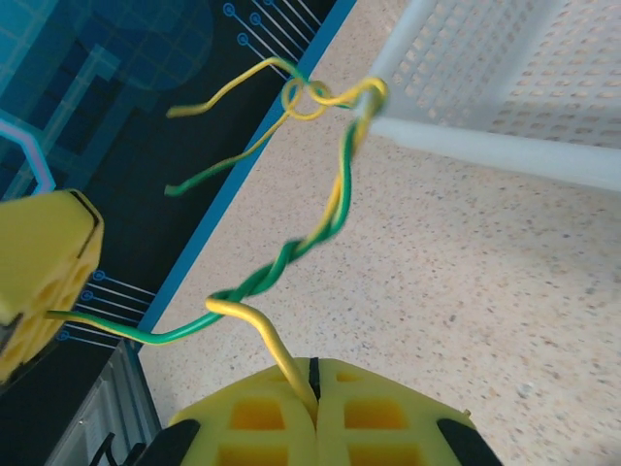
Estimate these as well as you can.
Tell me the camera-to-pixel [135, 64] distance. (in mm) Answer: 517
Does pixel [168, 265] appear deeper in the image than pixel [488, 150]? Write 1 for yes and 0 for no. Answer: 1
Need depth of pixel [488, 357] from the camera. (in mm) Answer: 246
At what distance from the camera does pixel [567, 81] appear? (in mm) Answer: 283
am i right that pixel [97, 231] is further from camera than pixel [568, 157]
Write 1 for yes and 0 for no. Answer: 0
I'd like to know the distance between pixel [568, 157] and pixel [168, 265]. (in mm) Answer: 599
